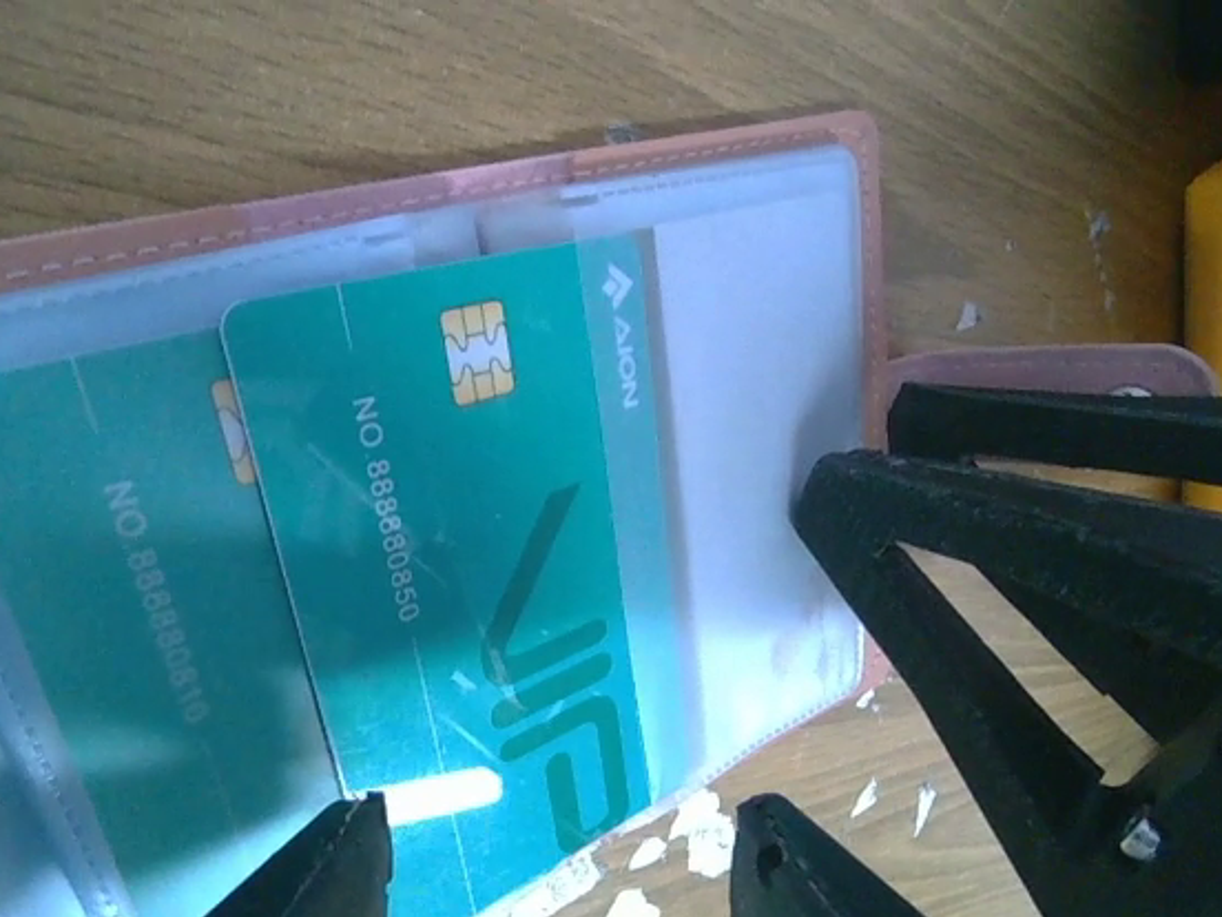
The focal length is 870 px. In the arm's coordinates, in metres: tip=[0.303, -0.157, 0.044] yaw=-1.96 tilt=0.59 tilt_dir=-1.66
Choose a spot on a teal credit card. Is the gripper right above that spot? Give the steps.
Teal credit card: at (454, 419)
Where the gripper would land: (457, 757)
Offset right in the picture ≈ 0.001 m
Offset up in the picture ≈ 0.045 m
Picture right, in the arm's axes = (cos(yaw), sin(yaw)) = (cos(-1.96), sin(-1.96)) = (-0.379, -0.925)
Picture up, in the arm's axes = (-sin(yaw), cos(yaw)) = (0.925, -0.379)
Move = offset right × picture right + offset up × picture up = 0.001 × (-0.379, -0.925) + 0.045 × (0.925, -0.379) = (0.041, -0.018) m
Goal = tip + move = (0.303, -0.157) + (0.041, -0.018) = (0.344, -0.175) m
Distance to move = √(0.041² + (-0.018)²) = 0.045 m
Lined up (within 0.02 m)? 0.045 ≥ 0.02, so no
